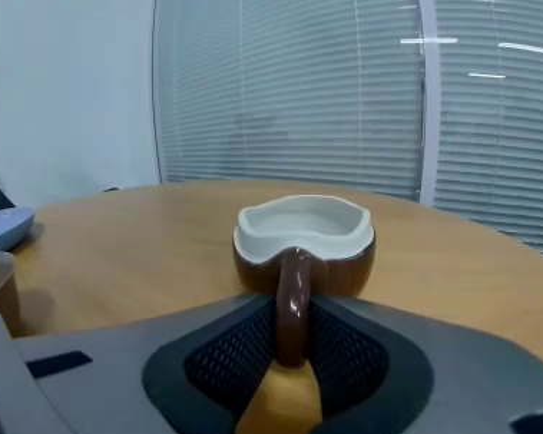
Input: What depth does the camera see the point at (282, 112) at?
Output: around 54.5 cm
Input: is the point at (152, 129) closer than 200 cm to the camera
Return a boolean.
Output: true
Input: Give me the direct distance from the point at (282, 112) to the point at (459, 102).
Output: around 43.3 cm
